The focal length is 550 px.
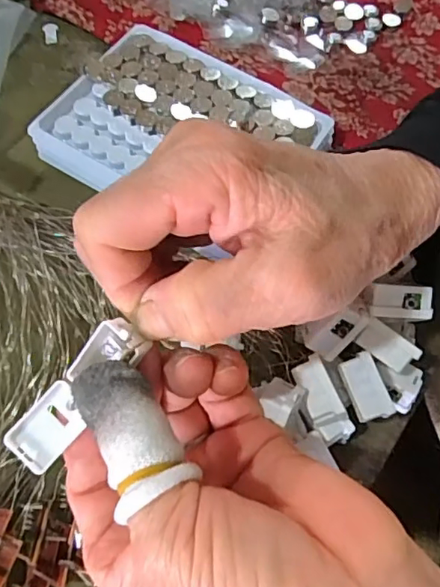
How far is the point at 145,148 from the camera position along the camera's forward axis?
11.14 inches

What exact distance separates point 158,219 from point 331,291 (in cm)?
5.4

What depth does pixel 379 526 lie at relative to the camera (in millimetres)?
156

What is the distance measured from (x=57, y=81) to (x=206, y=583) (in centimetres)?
29.5

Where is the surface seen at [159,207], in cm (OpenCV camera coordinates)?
(-1.7, -2.5, 15.7)

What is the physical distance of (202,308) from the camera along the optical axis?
15.4cm

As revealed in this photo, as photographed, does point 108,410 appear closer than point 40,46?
Yes

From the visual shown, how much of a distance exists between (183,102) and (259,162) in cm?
14.7

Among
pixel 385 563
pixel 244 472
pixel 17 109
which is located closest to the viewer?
pixel 385 563

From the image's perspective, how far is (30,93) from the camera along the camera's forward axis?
32.8 centimetres

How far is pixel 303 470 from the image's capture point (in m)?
0.172

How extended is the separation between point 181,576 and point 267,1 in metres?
0.327

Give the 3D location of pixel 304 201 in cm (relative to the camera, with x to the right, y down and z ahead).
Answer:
(2.4, -2.7, 15.8)

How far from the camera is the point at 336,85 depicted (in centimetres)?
31.8

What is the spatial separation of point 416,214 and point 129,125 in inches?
6.50

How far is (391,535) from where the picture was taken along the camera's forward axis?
15.6cm

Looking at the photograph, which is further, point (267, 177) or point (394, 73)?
point (394, 73)

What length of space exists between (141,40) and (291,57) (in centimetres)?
8.9

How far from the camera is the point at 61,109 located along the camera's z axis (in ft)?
0.954

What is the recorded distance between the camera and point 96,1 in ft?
1.132

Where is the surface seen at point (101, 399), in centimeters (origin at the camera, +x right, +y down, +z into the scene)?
(-3.5, 3.1, 16.6)

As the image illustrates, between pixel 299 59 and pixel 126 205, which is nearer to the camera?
pixel 126 205

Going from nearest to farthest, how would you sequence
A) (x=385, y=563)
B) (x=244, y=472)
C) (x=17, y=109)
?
(x=385, y=563) < (x=244, y=472) < (x=17, y=109)
